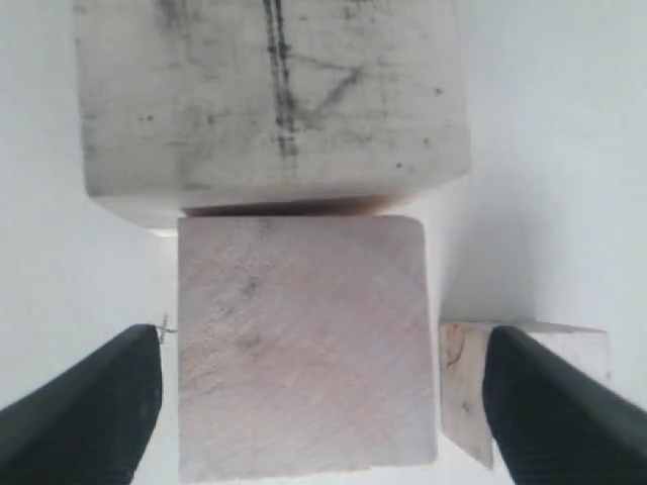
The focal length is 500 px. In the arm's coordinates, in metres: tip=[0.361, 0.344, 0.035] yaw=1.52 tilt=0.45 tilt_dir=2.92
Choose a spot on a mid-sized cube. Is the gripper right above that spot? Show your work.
Mid-sized cube: pixel (302, 348)
Going straight down, the gripper lands at: (319, 355)
Offset right in the picture ≈ -0.005 m
Offset up in the picture ≈ 0.004 m
Picture right, in the arm's axes = (cos(yaw), sin(yaw)) = (cos(1.52), sin(1.52)) = (0.051, 0.999)
Picture up, in the arm's axes = (-sin(yaw), cos(yaw)) = (-0.999, 0.051)
Move = offset right × picture right + offset up × picture up = -0.005 × (0.051, 0.999) + 0.004 × (-0.999, 0.051) = (-0.004, -0.005) m
New position = tip + move = (0.361, 0.344) + (-0.004, -0.005) = (0.357, 0.339) m
Length of the move = √((-0.004)² + (-0.005)²) = 0.006 m
Lined up (within 0.02 m)? 0.006 < 0.02, so yes
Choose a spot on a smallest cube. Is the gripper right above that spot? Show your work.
Smallest cube: pixel (460, 389)
Going straight down, the gripper lands at: (319, 355)
Offset right in the picture ≈ 0.050 m
Offset up in the picture ≈ -0.017 m
Picture right, in the arm's axes = (cos(yaw), sin(yaw)) = (cos(1.52), sin(1.52)) = (0.051, 0.999)
Picture up, in the arm's axes = (-sin(yaw), cos(yaw)) = (-0.999, 0.051)
Move = offset right × picture right + offset up × picture up = 0.050 × (0.051, 0.999) + (-0.017) × (-0.999, 0.051) = (0.020, 0.049) m
New position = tip + move = (0.361, 0.344) + (0.020, 0.049) = (0.381, 0.393) m
Length of the move = √(0.020² + 0.049²) = 0.053 m
Lined up (within 0.02 m)? 0.053 ≥ 0.02, so no
